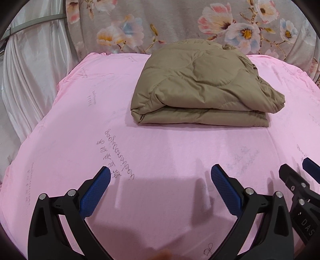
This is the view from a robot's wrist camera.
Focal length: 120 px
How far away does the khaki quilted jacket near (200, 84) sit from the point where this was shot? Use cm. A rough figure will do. Relative to the camera, the khaki quilted jacket near (200, 84) sits at a depth of 15 centimeters.
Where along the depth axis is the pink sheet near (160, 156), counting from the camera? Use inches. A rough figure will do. From the lens, the pink sheet near (160, 156) is about 6 inches away.
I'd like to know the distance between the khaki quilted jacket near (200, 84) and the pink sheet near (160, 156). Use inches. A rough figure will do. Measured in 3D, the distance from the khaki quilted jacket near (200, 84) to the pink sheet near (160, 156) is 4 inches.
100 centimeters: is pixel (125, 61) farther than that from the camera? no
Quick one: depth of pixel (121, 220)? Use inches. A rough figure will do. The distance from the camera to pixel (121, 220) is 4 inches.
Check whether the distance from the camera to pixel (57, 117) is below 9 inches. no
